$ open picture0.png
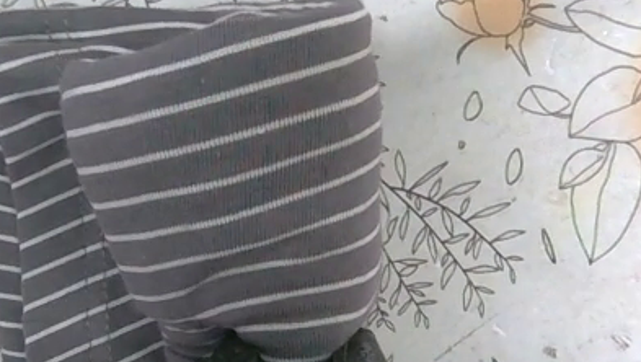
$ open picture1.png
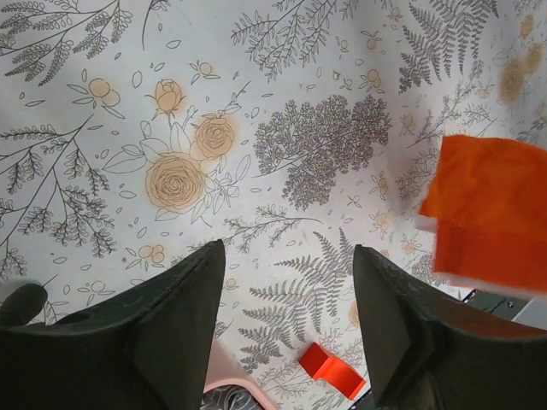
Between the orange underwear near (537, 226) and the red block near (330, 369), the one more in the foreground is the orange underwear.
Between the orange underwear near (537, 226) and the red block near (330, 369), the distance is 0.250 m.
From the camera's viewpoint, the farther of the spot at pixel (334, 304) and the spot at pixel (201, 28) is the spot at pixel (334, 304).
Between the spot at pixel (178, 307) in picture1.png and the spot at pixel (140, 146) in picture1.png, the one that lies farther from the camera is the spot at pixel (140, 146) in picture1.png.
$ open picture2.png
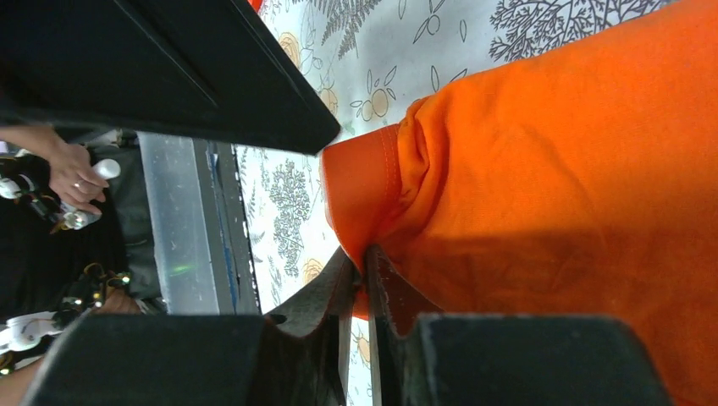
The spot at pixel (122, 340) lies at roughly 0.032 m from the camera.
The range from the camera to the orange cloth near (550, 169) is 0.102 m.
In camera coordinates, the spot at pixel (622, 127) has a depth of 0.087 m.
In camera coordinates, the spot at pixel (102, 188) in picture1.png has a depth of 0.232 m.
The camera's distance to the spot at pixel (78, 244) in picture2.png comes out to 0.797 m.
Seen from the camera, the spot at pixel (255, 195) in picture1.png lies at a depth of 0.281 m.
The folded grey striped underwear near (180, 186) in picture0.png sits 0.117 m from the camera.
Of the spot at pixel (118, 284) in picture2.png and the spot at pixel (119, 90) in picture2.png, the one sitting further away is the spot at pixel (118, 284) in picture2.png.
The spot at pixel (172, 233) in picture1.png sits 0.260 m from the camera.
